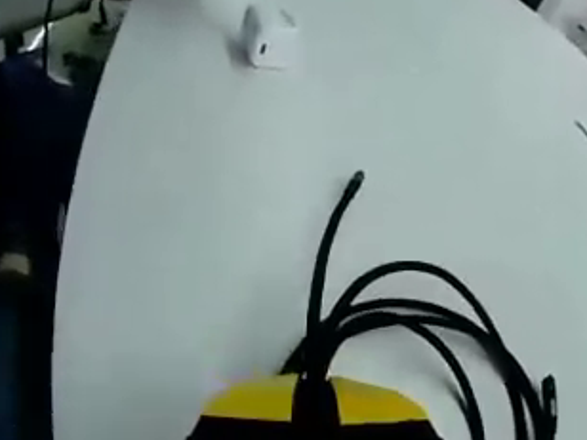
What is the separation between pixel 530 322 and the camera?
209 millimetres

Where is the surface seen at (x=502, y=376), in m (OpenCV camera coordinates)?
(0.109, 0.085, 0.181)

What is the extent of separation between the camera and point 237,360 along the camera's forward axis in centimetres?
15.7

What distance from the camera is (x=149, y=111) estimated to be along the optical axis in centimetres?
23.6

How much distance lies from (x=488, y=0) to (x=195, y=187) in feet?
3.322

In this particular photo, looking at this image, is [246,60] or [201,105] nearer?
[201,105]

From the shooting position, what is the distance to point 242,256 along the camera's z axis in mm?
190

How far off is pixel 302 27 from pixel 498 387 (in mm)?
361

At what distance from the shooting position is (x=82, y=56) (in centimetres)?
135.6

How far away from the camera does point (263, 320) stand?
17.1 centimetres

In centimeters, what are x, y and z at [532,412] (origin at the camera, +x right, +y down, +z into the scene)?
(12.4, 10.4, 16.6)

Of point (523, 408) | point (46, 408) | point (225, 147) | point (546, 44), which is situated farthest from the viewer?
point (546, 44)

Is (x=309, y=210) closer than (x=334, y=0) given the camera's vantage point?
Yes

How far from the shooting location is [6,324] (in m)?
0.265

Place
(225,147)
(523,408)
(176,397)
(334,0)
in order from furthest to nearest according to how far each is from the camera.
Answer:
(334,0) → (225,147) → (523,408) → (176,397)

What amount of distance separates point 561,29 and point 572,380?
289.5 centimetres

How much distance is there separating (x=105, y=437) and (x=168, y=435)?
2.5 cm

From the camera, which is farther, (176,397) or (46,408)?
(46,408)

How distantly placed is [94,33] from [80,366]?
1794mm

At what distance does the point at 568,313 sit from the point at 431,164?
149 millimetres

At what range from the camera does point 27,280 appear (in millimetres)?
300

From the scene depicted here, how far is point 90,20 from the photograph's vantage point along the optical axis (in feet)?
5.012

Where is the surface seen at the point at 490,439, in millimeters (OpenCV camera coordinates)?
(94, 108, 156)
